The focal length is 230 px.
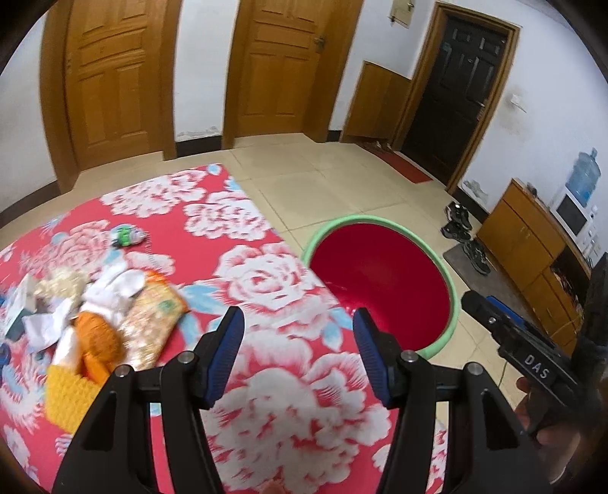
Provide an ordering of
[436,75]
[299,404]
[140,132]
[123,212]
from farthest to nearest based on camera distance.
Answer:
[436,75] > [140,132] > [123,212] > [299,404]

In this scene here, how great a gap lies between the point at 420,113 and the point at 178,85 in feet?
7.831

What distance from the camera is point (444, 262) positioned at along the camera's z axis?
1.183 metres

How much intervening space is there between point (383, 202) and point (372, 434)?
152.6 cm

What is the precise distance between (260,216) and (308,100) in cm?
209.3

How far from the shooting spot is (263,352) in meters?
0.187

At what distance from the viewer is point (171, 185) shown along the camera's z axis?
324 mm

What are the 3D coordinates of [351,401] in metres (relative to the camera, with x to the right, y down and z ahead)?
(0.043, 0.128, 0.167)

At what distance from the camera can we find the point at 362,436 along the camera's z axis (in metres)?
0.145

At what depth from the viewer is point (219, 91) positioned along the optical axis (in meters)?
1.245

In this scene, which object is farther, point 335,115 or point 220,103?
point 335,115

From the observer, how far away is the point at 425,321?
35.8 cm

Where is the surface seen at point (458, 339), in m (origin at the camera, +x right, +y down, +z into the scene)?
(0.737, 0.411, 0.858)

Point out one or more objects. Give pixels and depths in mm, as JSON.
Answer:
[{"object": "small green wrapper", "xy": [127, 236], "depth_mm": 221}, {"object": "table", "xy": [274, 266], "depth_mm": 254}]

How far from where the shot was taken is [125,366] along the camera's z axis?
0.061 metres

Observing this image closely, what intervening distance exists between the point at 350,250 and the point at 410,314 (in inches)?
7.02

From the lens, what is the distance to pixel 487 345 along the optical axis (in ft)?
2.770

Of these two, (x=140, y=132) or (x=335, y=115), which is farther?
(x=335, y=115)
